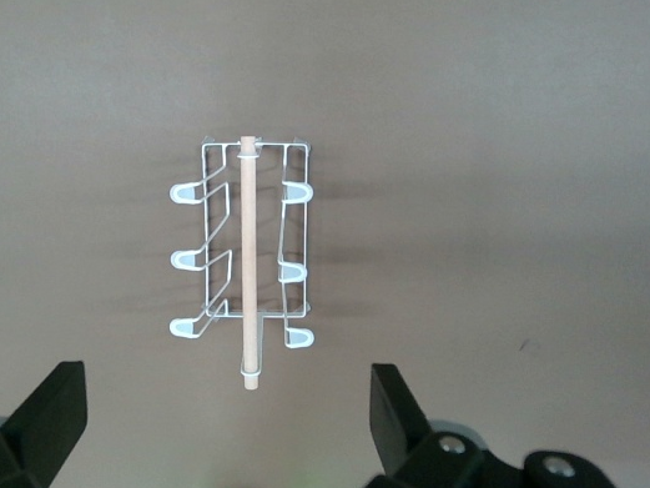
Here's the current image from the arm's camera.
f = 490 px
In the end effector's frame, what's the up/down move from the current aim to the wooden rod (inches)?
up 3.9
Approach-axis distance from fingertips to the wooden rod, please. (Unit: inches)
11.1
